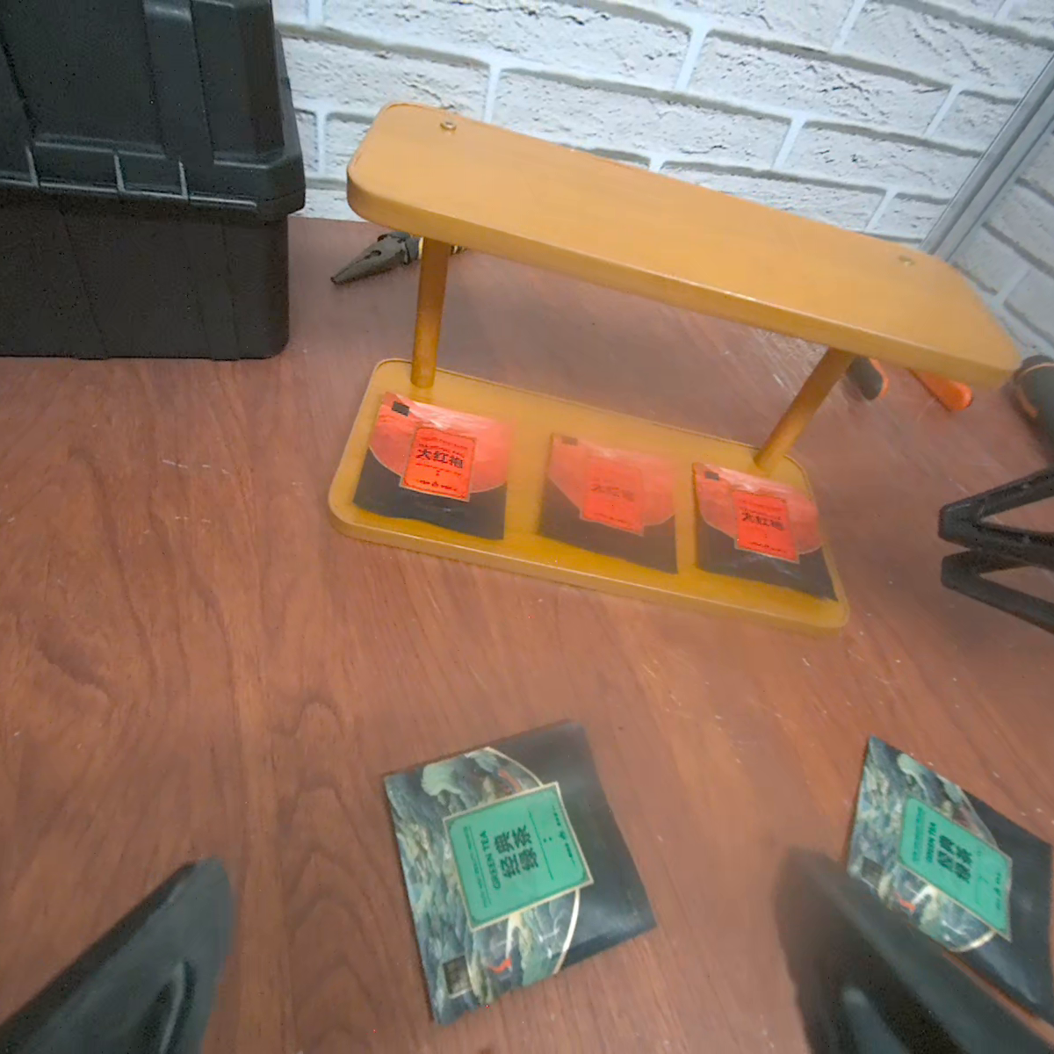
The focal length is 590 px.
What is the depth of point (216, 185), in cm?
27.8
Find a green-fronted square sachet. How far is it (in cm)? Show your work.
Position in the image: (517, 854)
Edge pixels: (458, 875), (573, 832)
Size in pixels = √((573 - 458)² + (875 - 832)²) = 123 px
Real size ≈ 4.9 cm
Distance = focal length · real size / size in pixels = 590 · 4.9 / 123 = 23.5 cm
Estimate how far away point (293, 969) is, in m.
0.202
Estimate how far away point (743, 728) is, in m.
0.292
